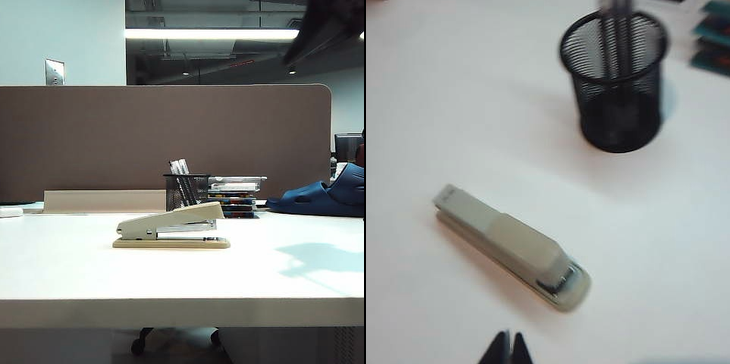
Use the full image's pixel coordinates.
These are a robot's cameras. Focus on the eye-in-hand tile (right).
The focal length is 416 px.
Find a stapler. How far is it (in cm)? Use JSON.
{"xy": [512, 248], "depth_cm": 30.9}
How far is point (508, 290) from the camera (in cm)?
34.9
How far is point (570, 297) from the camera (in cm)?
32.7
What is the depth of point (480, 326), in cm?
33.8
